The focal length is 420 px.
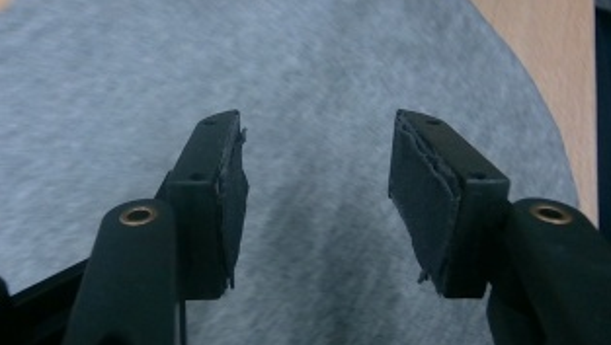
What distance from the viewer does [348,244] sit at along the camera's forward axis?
12.4cm

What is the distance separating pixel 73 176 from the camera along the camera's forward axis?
0.130 metres

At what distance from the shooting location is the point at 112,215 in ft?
0.225

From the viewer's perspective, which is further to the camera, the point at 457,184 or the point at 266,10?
the point at 266,10

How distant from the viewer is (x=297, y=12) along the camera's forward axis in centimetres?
15.8

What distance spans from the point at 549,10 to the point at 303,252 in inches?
5.40

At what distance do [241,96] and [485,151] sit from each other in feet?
0.268

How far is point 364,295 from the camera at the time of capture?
0.118 meters

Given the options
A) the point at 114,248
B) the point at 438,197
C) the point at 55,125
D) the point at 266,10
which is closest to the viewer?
the point at 114,248

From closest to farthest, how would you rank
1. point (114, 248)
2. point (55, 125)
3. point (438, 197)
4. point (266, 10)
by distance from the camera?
point (114, 248), point (438, 197), point (55, 125), point (266, 10)

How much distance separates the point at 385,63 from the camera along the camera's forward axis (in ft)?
0.495

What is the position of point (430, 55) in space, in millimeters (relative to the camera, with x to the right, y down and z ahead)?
(45, -42, 153)

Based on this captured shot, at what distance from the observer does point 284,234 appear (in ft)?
0.405

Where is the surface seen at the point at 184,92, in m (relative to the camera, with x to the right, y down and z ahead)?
(-0.042, -0.028, 0.143)

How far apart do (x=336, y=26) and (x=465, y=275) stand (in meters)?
0.107

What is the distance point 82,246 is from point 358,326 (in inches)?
3.20

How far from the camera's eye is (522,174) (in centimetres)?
13.5

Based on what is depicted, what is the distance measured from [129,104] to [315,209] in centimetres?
7.3

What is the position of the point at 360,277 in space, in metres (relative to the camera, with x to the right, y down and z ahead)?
(0.015, 0.029, 0.120)

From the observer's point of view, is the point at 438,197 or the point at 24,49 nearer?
the point at 438,197

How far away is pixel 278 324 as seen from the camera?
0.376 ft
